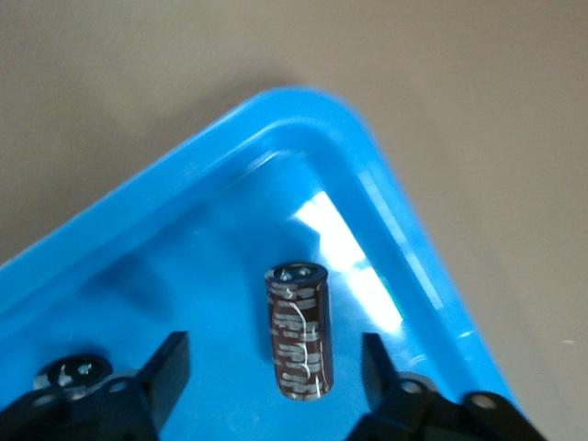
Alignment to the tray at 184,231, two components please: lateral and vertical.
About 4.1 centimetres to the left and 5.9 centimetres up.

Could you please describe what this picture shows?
A dark brown cylindrical capacitor stands in a shiny blue tray on a beige surface, with black gripper fingers at the bottom and another dark, round-topped part partly hidden at the lower left.

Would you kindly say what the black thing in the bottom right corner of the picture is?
A gripper finger

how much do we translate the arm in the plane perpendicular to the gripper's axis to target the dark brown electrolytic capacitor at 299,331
Just 1.1 centimetres to the right and 1.7 centimetres up.

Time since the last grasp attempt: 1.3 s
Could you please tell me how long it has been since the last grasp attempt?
1.3 s

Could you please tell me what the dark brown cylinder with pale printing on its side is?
An electrolytic capacitor

